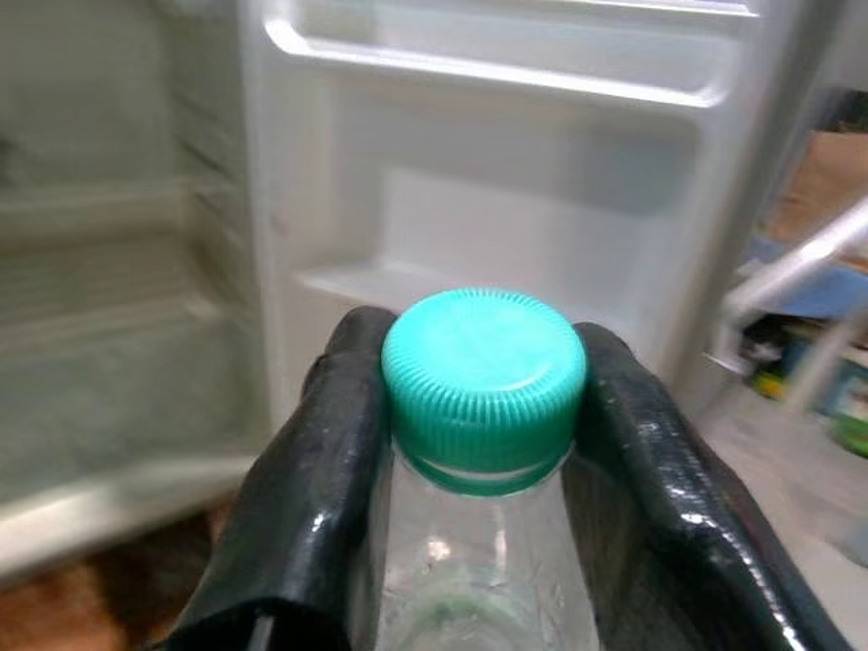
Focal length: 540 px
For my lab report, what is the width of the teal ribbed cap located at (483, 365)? approximately 1.1 inches
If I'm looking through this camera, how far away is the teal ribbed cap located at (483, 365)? approximately 3.0 inches
